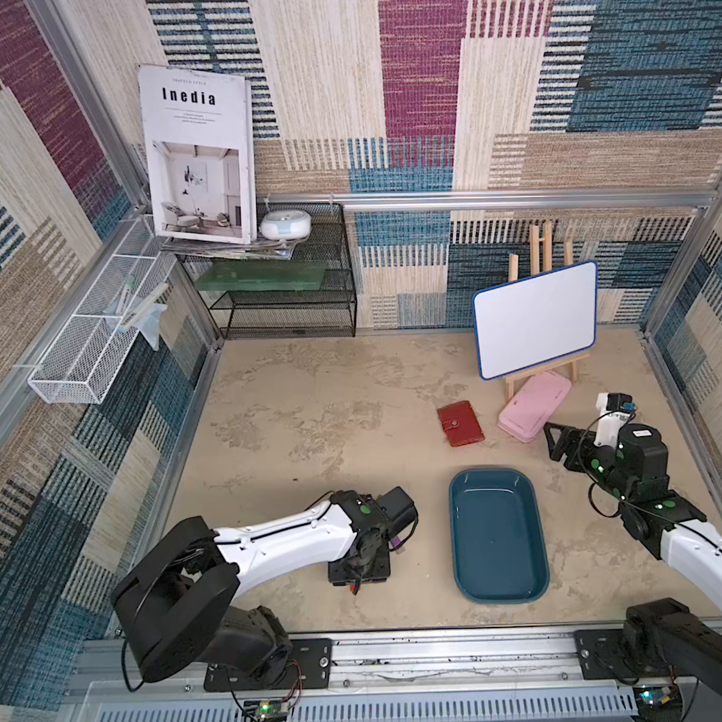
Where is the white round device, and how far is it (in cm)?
(275, 225), 87.9 cm
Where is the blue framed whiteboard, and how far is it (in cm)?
(543, 319), 95.7 cm
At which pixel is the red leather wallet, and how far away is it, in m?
(462, 426), 1.031 m
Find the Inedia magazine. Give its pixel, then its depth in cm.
(203, 186), 81.0 cm
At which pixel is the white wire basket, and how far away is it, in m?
(81, 364), 0.718 m
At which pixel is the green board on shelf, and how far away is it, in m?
(219, 275), 1.018 m
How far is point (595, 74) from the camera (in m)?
0.794
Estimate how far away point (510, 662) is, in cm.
75.9
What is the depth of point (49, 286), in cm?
71.7
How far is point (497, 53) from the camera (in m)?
0.763
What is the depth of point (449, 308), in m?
1.220
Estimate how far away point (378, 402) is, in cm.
109.0
